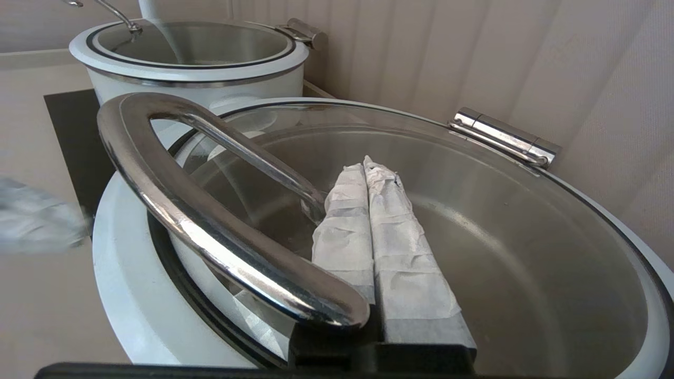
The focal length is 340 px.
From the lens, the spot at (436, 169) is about 0.340 m away.
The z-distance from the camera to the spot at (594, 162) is 0.355 m.
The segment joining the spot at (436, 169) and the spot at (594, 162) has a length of 0.173 m.
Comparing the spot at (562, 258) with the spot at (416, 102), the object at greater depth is the spot at (416, 102).
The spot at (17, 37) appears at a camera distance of 0.703 m.
